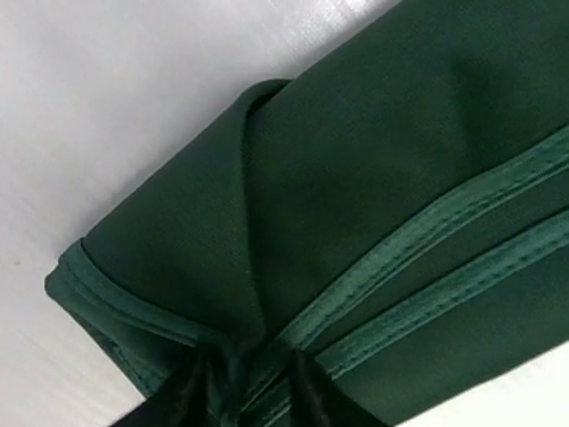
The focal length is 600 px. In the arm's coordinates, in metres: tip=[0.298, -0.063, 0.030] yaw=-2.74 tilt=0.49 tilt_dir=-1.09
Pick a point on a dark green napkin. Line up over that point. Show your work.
Dark green napkin: at (514, 161)
Spot straight below the gripper: (246, 367)
Offset right in the picture ≈ 0.060 m
Offset up in the picture ≈ 0.051 m
Picture right, in the arm's axes = (cos(yaw), sin(yaw)) = (cos(-2.74), sin(-2.74)) = (-0.920, -0.391)
Picture up, in the arm's axes = (-sin(yaw), cos(yaw)) = (0.391, -0.920)
Move = offset right * picture right + offset up * picture up = 0.060 * (-0.920, -0.391) + 0.051 * (0.391, -0.920) = (-0.035, -0.070) m
Target = tip + move = (0.298, -0.063) + (-0.035, -0.070) = (0.263, -0.133) m
Length of the move = sqrt((-0.035)^2 + (-0.070)^2) = 0.078 m
Lined up before moving (within 0.02 m)? 0.078 >= 0.02, so no
